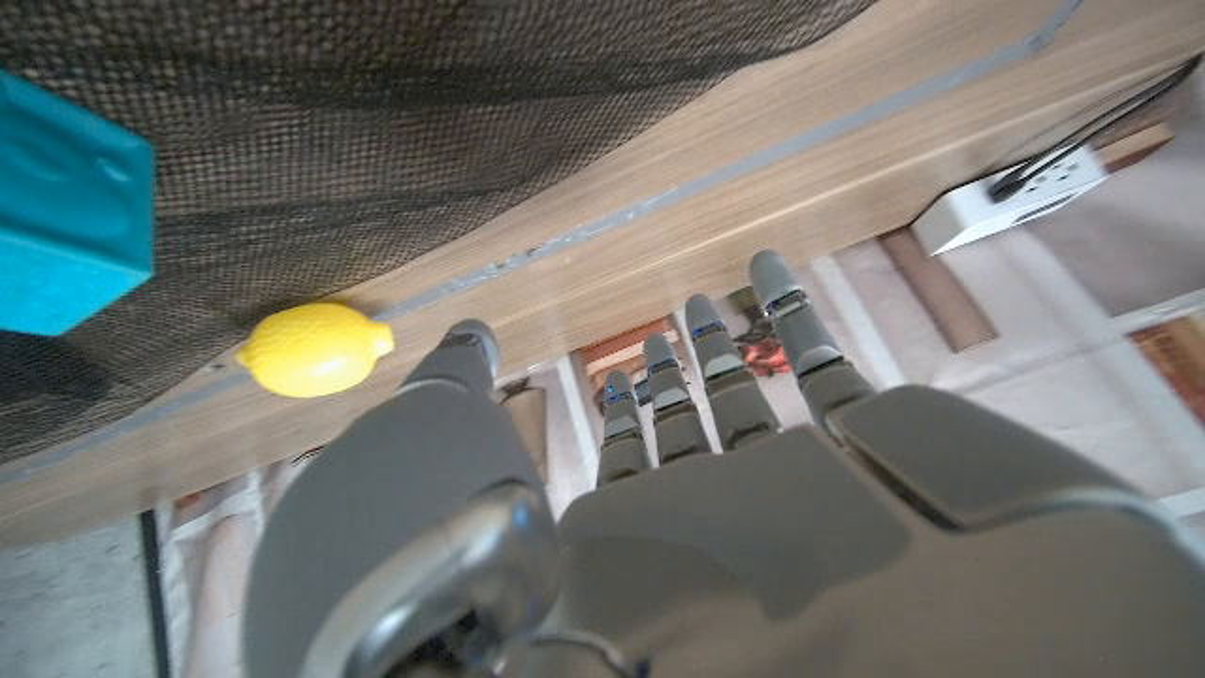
**Question:** Set the gripper width for the yellow lemon: how wide is it? (in centimeters)
**Answer:** 5.8 cm

**Question:** What is the depth value of the yellow lemon? (in centimeters)
**Answer:** 26.8 cm

**Question:** Let me check the distance from the yellow lemon at pixel (x=311, y=351) to the netting at pixel (x=353, y=123). (in centimeters)
**Answer:** 15.1 cm

